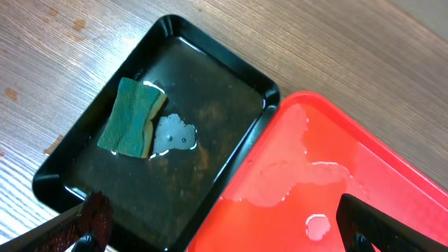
After a horizontal flip (left swapped with right), which half of the image would the green-and-yellow sponge be in, right or left? Answer: right
Which side of the frame, left or right, is free of the green-and-yellow sponge? Answer: right
